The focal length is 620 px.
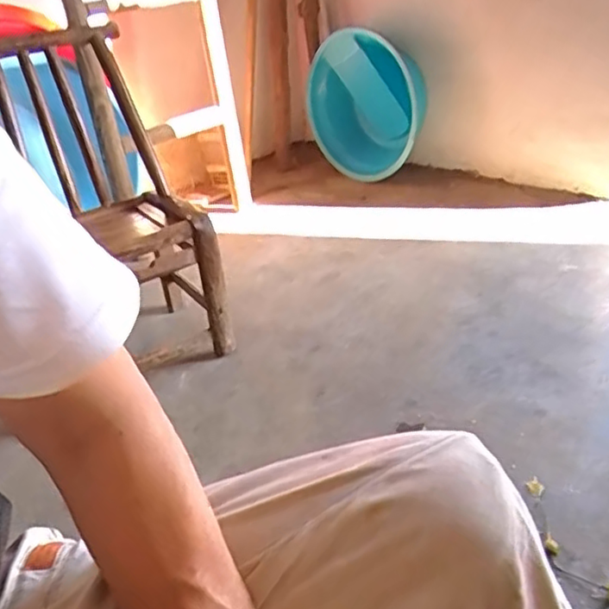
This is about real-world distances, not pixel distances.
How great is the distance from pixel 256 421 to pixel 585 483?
1.763 ft

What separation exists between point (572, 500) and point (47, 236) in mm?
880

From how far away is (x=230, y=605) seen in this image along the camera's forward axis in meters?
0.326

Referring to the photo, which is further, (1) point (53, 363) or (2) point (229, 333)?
(2) point (229, 333)

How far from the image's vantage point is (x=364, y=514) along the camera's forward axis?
371 mm

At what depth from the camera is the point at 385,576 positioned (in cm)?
35.6

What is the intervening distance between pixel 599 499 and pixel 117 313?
2.800 feet

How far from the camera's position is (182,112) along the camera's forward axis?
1.720 metres

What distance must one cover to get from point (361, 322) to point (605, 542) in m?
0.618

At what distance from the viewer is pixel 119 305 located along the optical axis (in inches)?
11.33

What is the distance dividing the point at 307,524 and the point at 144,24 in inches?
63.29

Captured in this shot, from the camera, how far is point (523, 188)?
64.67 inches

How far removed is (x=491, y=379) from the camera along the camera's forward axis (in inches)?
44.45

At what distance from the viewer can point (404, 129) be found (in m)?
1.699

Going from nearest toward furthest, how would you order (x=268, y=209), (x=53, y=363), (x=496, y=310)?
1. (x=53, y=363)
2. (x=496, y=310)
3. (x=268, y=209)

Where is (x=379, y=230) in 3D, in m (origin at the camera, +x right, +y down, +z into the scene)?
(0.216, -0.211, 1.788)

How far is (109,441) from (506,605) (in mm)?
268

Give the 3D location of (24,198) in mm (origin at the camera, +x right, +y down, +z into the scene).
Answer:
(-111, -42, 247)

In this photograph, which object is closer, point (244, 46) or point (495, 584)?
point (495, 584)

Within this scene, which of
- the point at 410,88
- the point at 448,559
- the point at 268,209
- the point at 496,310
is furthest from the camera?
the point at 268,209

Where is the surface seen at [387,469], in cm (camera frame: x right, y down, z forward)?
(5.2, 10.3, 39.1)

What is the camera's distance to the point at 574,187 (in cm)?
158.6

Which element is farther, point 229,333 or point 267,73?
point 267,73
